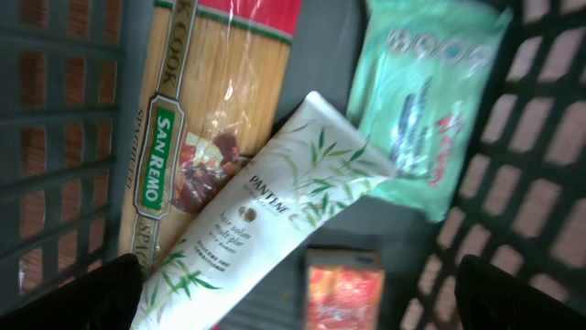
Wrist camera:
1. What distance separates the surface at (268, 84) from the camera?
18.4 cm.
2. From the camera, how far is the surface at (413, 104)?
I'd say 18.3 cm.
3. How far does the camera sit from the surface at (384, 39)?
That's 17.5 cm.
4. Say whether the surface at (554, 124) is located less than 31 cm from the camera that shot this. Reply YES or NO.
YES
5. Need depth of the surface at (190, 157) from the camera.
Close to 18.7 cm.
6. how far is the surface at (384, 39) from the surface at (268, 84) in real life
Approximately 7.4 cm.
